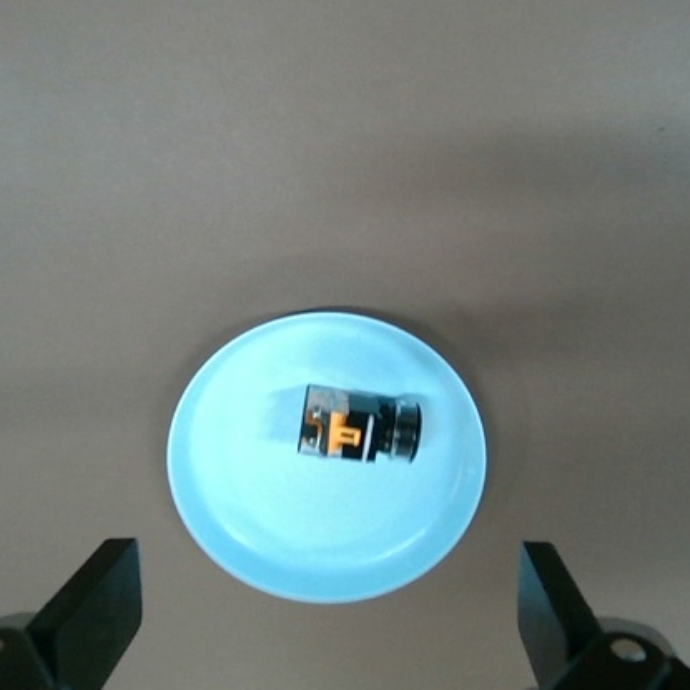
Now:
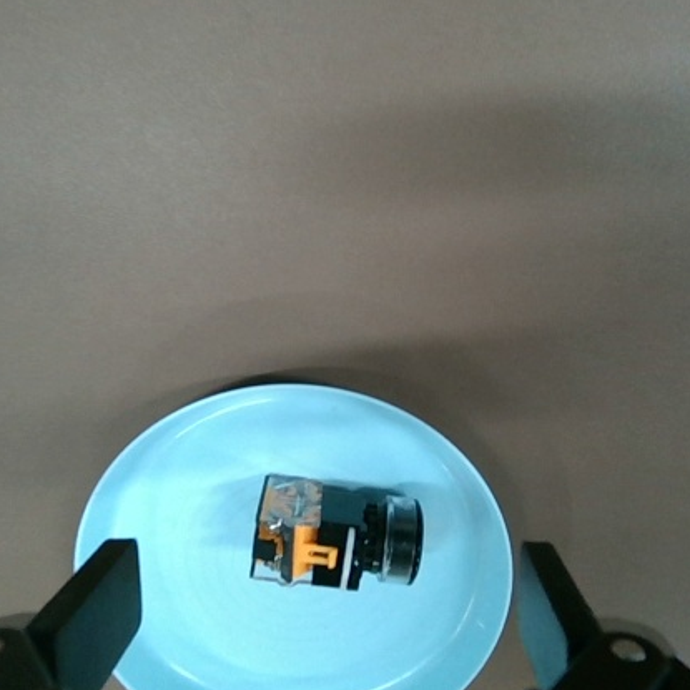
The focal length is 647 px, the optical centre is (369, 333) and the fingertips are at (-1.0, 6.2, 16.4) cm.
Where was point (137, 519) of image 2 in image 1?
[211, 417]
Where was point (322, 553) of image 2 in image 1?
[349, 434]
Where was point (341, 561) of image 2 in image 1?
[363, 440]
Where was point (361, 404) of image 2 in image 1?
[379, 331]
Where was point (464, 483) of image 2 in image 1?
[454, 396]
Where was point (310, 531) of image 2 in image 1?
[341, 417]
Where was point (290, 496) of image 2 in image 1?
[325, 397]
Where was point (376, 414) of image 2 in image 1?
[390, 339]
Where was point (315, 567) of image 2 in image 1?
[344, 445]
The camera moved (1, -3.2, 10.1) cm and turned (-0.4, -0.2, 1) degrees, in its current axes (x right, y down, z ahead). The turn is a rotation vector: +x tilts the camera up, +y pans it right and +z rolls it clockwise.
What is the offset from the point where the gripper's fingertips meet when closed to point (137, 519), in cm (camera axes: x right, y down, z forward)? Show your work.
Match in image 1: (211, 417)
Lens distortion: small
Corrected for the turn = (211, 417) rotated by (0.4, 0.2, -1) degrees = (215, 415)
Disparity in y = 415 - 519 = -104 px
Pixels from centre = 415 - 333 = 82 px
Depth = (focal length × move down - pixels from centre × move ahead) / disparity = (647 × (-3.2) - 82 × 10.1) / (-104) = (-2070.4 - 828.2) / (-104) = -2898.6 / (-104) = 27.9 cm
Right of the camera = (x - centre x) × depth / focal length = (137 - 369) × 27.9 / 647 = -10.0 cm
Down from the camera = (y - centre y) × depth / focal length = (519 - 333) × 27.9 / 647 = 8.0 cm
From the fingertips = (right, down, depth) - fingertips = (-10.0, 8.0, 27.9) - (-1.0, 6.2, 16.4) = (-9.0, 1.8, 11.5) cm
Between the fingers? no
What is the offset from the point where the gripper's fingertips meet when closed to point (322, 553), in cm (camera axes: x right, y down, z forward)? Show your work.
Match in image 1: (349, 434)
Lens distortion: small
Corrected for the turn = (349, 434) rotated by (0.4, 0.2, -1) degrees = (353, 430)
Disparity in y = 430 - 553 = -123 px
Pixels from centre = 430 - 333 = 97 px
Depth = (focal length × move down - pixels from centre × move ahead) / disparity = (647 × (-3.2) - 97 × 10.1) / (-123) = (-2070.4 - 979.7) / (-123) = -3050.1 / (-123) = 24.8 cm
Right of the camera = (x - centre x) × depth / focal length = (322 - 369) × 24.8 / 647 = -1.8 cm
Down from the camera = (y - centre y) × depth / focal length = (553 - 333) × 24.8 / 647 = 8.4 cm
From the fingertips = (right, down, depth) - fingertips = (-1.8, 8.4, 24.8) - (-1.0, 6.2, 16.4) = (-0.8, 2.2, 8.4) cm
Between the fingers? no
